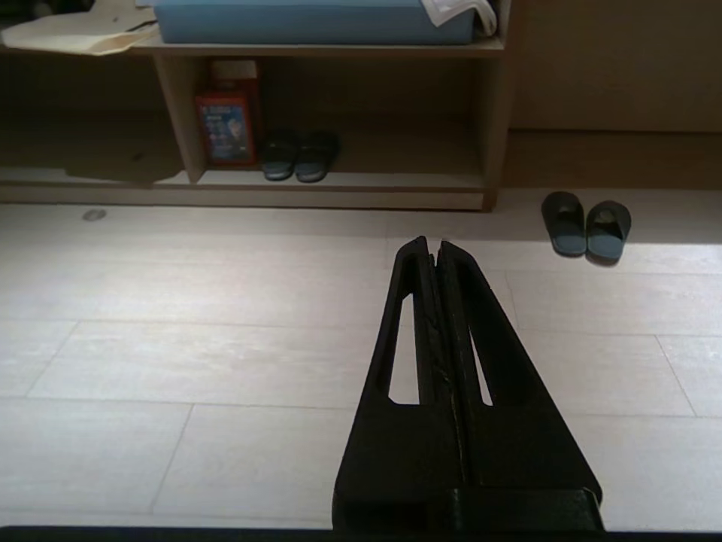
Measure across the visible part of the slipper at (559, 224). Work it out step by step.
Actual size ≈ 10.0 cm
Opposite edges: (545, 225), (583, 223)
Size in the image = sqrt((583 - 545)^2 + (225 - 223)^2) = 38 px
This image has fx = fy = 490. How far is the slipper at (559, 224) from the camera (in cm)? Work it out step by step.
Depth = focal length * actual size / size in the image = 490 * 10.0 / 38 = 128.9 cm
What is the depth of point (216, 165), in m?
1.39
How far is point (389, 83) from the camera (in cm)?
161.7
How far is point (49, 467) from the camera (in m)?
0.78
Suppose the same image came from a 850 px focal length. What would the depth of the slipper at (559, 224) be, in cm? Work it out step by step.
Depth = focal length * actual size / size in the image = 850 * 10.0 / 38 = 223.7 cm
